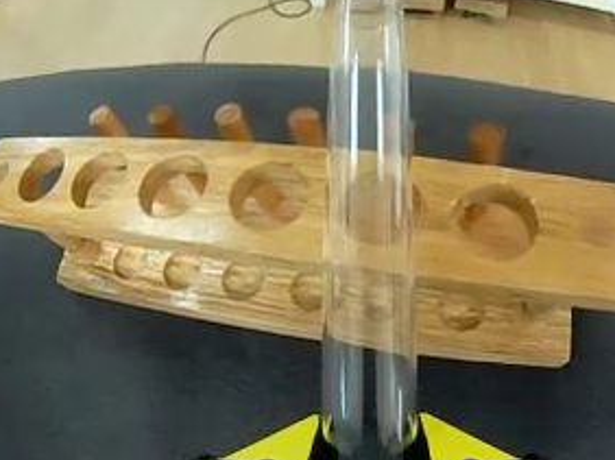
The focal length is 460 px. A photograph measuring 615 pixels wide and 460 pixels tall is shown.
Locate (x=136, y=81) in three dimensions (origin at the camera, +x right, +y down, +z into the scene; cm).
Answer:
(-11.9, -10.0, 28.8)

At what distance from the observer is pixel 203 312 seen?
0.625 ft

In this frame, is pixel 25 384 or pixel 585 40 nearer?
pixel 25 384

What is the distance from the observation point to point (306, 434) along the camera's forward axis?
0.310ft

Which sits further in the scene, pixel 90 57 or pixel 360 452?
pixel 90 57

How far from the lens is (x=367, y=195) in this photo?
0.100 metres

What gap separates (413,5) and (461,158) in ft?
4.518

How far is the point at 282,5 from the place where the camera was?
1541 millimetres

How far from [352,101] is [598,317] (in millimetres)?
148

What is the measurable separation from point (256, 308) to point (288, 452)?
9.9 centimetres

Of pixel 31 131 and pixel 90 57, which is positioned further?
pixel 90 57

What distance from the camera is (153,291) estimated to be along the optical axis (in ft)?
0.648

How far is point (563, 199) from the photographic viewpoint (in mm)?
106

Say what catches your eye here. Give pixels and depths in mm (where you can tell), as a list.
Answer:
- glass test tube [365, 291]
- rack [568, 258]: 99 mm

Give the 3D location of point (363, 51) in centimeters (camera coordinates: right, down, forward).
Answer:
(1.2, -4.3, 10.3)

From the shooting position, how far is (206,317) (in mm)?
196

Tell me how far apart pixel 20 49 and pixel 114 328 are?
2.353 metres

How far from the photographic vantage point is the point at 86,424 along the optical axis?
18.8 cm
